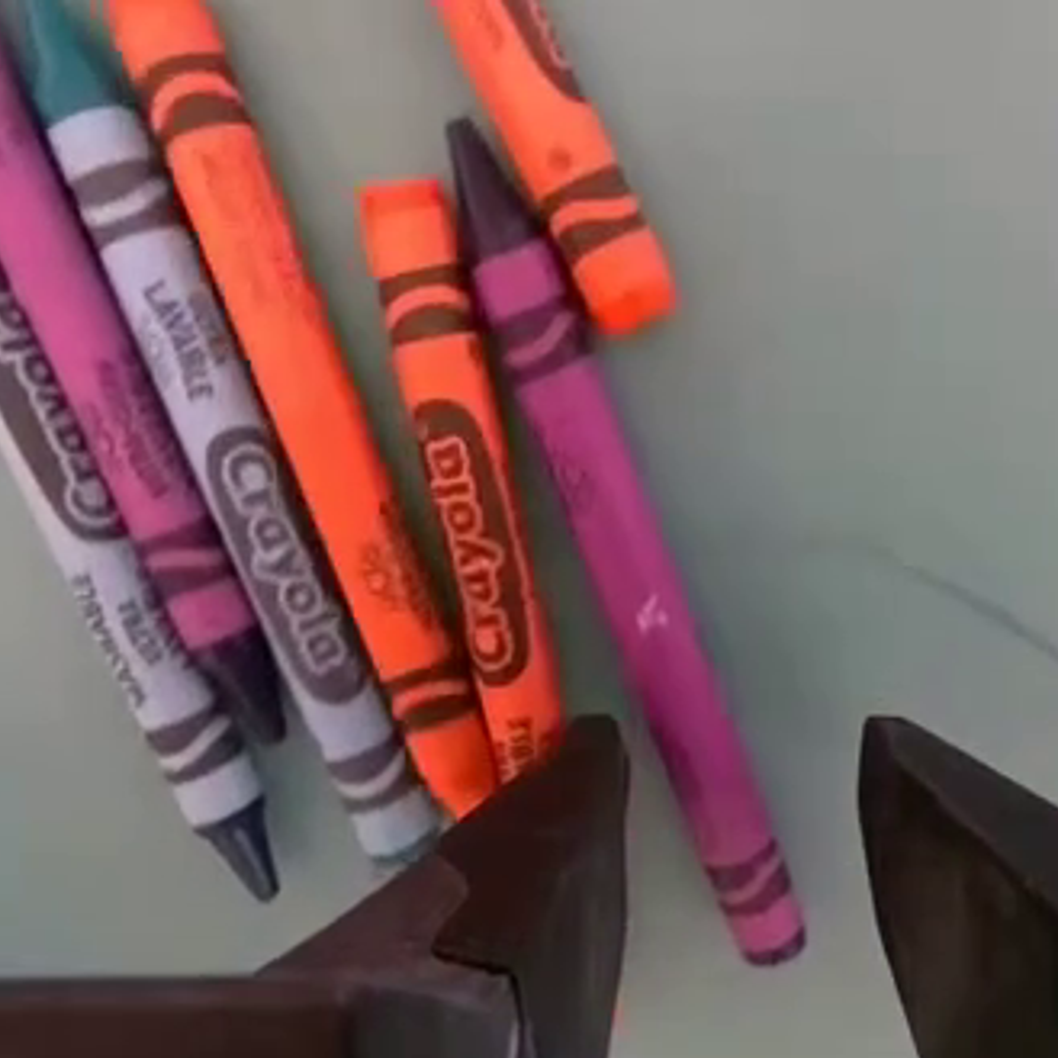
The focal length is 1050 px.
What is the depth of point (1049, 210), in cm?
9.4
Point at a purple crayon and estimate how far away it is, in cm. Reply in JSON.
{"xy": [532, 310], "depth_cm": 9.1}
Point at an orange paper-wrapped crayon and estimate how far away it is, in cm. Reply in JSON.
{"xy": [403, 210], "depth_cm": 8.9}
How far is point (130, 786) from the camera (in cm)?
10.4
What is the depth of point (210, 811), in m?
0.105
